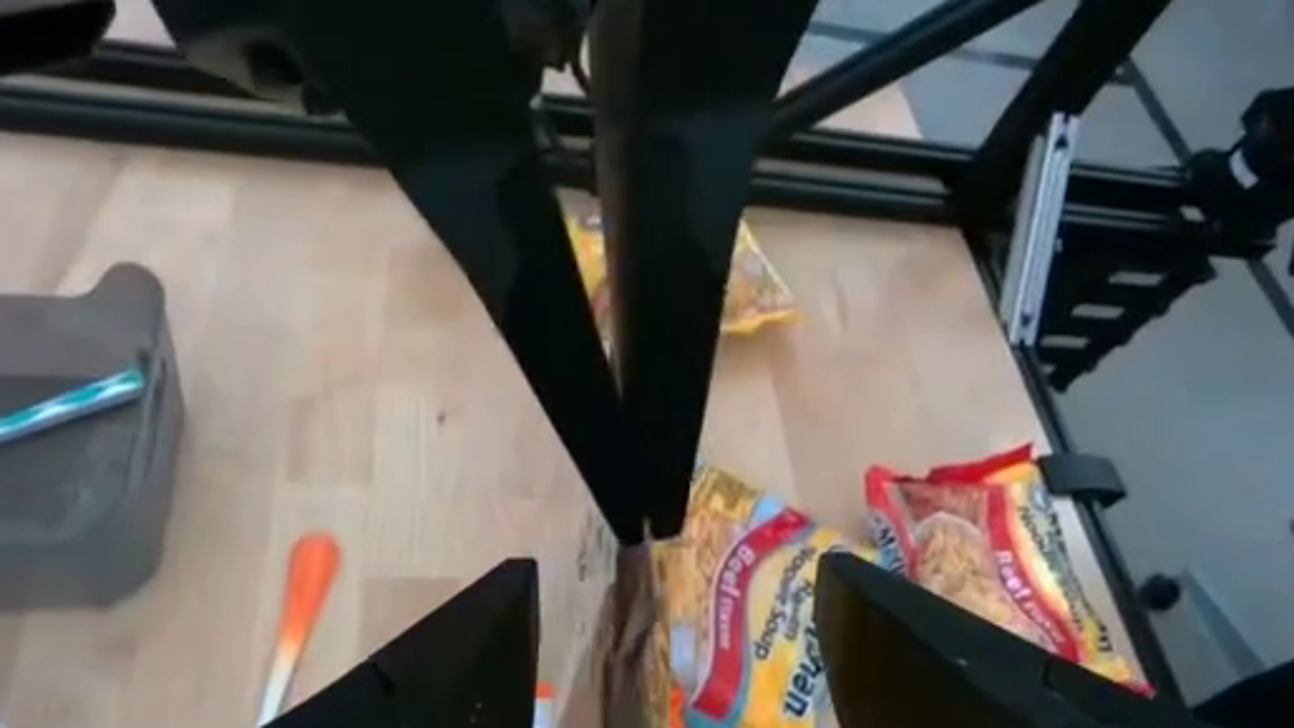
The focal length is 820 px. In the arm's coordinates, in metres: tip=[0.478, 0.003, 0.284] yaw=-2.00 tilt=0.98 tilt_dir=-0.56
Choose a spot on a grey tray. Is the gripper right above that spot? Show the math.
Grey tray: pixel (11, 457)
Going straight down, the gripper lands at: (668, 585)
Offset right in the picture ≈ -0.241 m
Offset up in the picture ≈ 0.166 m
Picture right, in the arm's axes = (cos(yaw), sin(yaw)) = (cos(-2.00), sin(-2.00)) = (-0.416, -0.909)
Picture up, in the arm's axes = (-sin(yaw), cos(yaw)) = (0.909, -0.416)
Move = offset right * picture right + offset up * picture up = -0.241 * (-0.416, -0.909) + 0.166 * (0.909, -0.416) = (0.251, 0.150) m
Goal = tip + move = (0.478, 0.003) + (0.251, 0.150) = (0.729, 0.153) m
Length of the move = sqrt(0.251^2 + 0.150^2) = 0.292 m
Lined up (within 0.02 m)? 0.292 >= 0.02, so no
